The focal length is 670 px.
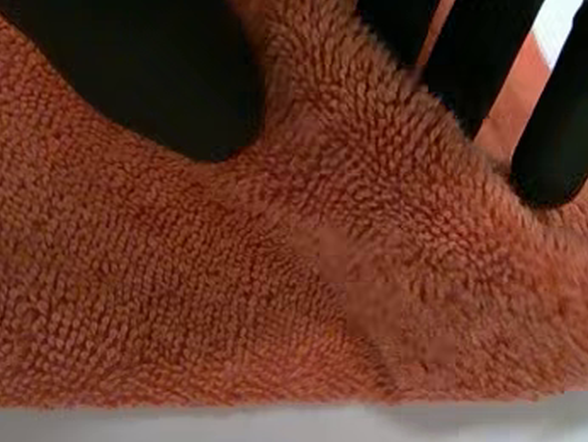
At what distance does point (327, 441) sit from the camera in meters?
0.16

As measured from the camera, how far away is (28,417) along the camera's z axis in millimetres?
135

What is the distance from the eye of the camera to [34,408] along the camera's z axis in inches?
5.31

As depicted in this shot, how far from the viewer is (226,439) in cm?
15.0

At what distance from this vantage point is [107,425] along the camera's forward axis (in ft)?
0.46
